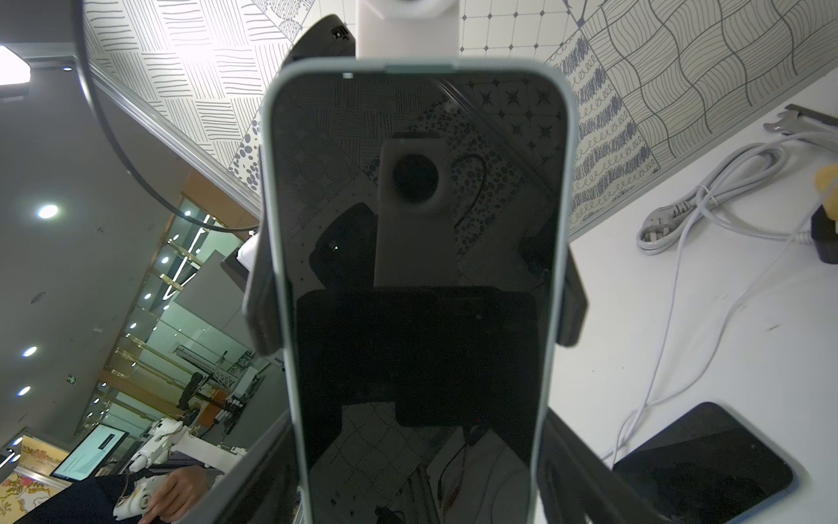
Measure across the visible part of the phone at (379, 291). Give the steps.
Physical size ≈ 7.3 cm
Edge pixels: (278, 291), (560, 291)
Size in the image = 560 - 278 = 282 px
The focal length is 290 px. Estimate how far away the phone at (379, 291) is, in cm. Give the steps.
Distance = focal length · physical size / size in the image = 290 · 7.3 / 282 = 7.5 cm
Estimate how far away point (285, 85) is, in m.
0.064
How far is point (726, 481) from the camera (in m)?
0.244
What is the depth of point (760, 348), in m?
0.281
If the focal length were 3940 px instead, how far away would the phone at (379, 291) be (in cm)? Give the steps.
Distance = focal length · physical size / size in the image = 3940 · 7.3 / 282 = 102.0 cm
